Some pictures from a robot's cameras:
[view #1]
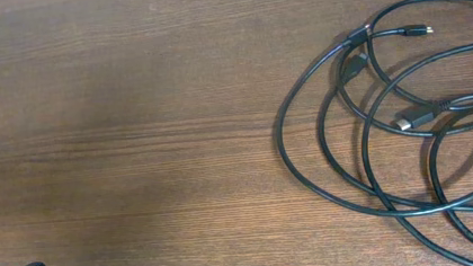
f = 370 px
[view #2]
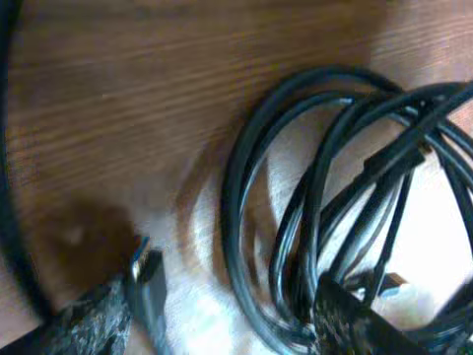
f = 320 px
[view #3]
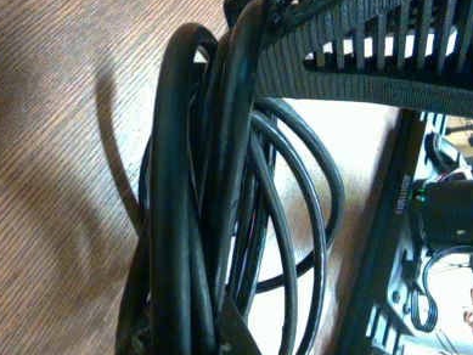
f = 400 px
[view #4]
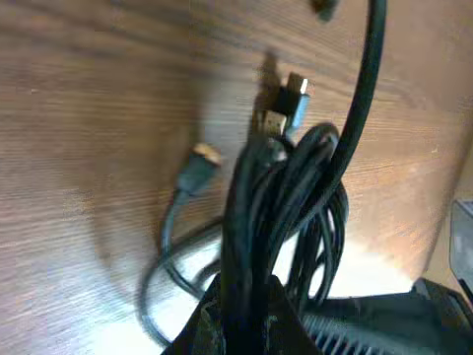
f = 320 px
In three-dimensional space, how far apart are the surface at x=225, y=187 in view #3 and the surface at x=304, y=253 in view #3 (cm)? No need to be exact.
23 cm
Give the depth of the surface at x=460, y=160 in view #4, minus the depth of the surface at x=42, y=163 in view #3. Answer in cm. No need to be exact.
50 cm
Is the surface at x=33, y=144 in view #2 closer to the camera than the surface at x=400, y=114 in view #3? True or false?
true
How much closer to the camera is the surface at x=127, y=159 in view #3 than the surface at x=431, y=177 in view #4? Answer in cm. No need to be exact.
35 cm
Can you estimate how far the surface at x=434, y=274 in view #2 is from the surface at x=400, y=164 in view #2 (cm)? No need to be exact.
22 cm
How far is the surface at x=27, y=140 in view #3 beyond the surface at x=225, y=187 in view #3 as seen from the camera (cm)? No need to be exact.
8 cm
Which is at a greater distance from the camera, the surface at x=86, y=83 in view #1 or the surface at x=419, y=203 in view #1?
the surface at x=86, y=83 in view #1
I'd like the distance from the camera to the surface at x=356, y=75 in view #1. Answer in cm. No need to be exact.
39 cm
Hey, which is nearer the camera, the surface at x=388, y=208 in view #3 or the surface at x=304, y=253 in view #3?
the surface at x=304, y=253 in view #3
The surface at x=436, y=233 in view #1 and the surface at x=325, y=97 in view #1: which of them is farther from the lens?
the surface at x=325, y=97 in view #1
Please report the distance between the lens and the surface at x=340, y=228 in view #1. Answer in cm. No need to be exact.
32 cm
